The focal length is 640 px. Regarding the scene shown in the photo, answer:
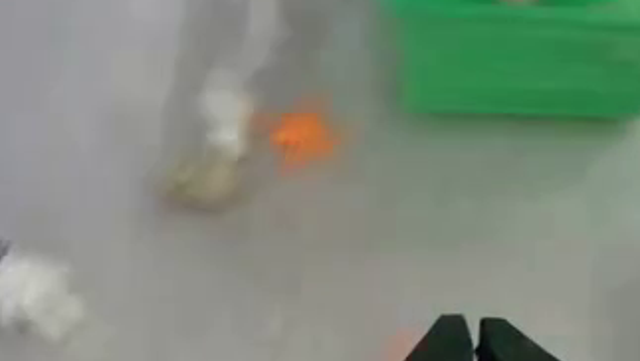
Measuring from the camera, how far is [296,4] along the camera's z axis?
26.8cm

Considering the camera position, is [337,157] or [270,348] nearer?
[270,348]

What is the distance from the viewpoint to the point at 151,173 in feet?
0.717

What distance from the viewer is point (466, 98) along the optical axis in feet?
0.710

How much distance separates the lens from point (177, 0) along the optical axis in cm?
27.0

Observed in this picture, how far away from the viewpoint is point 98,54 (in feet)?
0.826

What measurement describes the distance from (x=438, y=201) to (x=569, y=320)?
57 millimetres

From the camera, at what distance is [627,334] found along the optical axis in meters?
0.178

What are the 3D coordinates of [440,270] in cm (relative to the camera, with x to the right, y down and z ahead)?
(3.7, 2.7, 19.3)

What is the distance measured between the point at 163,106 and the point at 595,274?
15.6 cm

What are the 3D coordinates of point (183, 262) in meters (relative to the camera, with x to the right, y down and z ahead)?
(-0.040, 0.025, 0.198)

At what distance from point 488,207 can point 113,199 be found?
0.388ft

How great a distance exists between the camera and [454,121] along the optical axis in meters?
0.229

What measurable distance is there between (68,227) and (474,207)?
0.411 ft

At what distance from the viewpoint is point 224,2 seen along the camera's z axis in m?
0.269

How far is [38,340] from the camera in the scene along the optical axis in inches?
7.26

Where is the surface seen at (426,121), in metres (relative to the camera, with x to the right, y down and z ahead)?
(0.039, -0.021, 0.230)

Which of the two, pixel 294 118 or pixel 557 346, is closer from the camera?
pixel 557 346

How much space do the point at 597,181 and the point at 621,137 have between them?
24 millimetres

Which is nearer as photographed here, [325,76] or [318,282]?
[318,282]

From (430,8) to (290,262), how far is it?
8.4cm

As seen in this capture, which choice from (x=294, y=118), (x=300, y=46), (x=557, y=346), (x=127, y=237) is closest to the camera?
(x=557, y=346)

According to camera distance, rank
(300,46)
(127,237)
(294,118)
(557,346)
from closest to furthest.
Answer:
(557,346) → (127,237) → (294,118) → (300,46)
